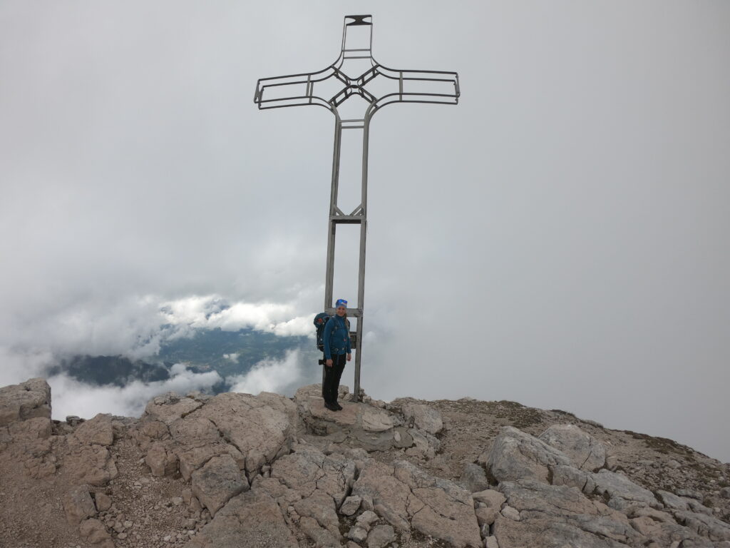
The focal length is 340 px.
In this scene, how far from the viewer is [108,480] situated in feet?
18.9

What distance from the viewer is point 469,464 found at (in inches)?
311

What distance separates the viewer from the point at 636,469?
812cm

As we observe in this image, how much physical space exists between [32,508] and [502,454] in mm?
8184

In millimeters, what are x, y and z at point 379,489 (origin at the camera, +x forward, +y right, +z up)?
(6117, 262, -3873)

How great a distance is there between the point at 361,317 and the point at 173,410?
5.20m

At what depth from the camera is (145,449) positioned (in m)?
6.52

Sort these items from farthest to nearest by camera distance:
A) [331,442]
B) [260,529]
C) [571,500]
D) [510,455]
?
1. [331,442]
2. [510,455]
3. [571,500]
4. [260,529]

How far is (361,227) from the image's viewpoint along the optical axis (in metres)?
10.6

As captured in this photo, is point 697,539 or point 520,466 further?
point 520,466

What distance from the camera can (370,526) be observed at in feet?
17.7

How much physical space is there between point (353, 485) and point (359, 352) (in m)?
4.38

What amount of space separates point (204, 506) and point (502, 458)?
18.9ft

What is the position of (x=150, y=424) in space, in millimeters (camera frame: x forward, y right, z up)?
(6996, -4400, -3097)

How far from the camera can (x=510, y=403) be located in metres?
12.7

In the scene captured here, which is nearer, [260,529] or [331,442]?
[260,529]

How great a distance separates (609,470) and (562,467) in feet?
6.10

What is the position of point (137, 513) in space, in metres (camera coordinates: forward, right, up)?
(5.31, -3.55, -3.73)

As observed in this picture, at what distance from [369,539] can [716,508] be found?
7.18 metres

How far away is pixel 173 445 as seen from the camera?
655 cm

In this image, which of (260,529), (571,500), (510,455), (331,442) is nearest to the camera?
(260,529)

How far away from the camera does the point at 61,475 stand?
5672 millimetres
